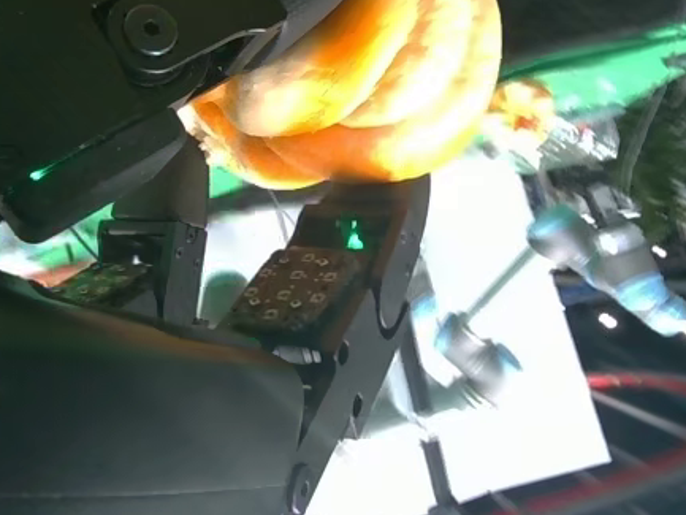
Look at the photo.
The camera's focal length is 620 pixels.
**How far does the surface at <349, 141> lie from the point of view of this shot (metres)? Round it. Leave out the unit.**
0.12

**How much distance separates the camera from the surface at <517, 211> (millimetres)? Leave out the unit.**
1974

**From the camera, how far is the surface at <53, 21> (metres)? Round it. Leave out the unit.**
0.07

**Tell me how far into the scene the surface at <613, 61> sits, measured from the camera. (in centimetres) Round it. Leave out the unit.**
88

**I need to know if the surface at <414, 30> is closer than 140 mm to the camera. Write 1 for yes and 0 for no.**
1

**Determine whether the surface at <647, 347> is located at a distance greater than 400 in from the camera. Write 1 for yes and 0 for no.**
0

